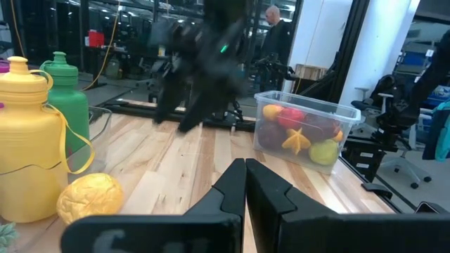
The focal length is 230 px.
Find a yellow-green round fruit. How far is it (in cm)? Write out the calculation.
Location: (324, 150)
Edge pixels: (310, 156), (338, 149)
Size in the image = √((338 - 310)² + (156 - 149)²) = 29 px
Real size ≈ 6.6 cm
Distance from the camera = focal length × real size / size in the image = 230 × 6.6 / 29 = 52.3 cm
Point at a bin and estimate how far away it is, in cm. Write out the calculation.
Location: (304, 124)
Edge pixels: (256, 121), (344, 141)
Size in the image = √((344 - 256)² + (141 - 121)²) = 90 px
Real size ≈ 22.0 cm
Distance from the camera = focal length × real size / size in the image = 230 × 22.0 / 90 = 56.2 cm
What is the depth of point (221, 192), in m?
0.071
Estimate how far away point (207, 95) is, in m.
0.290
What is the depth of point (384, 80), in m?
3.446
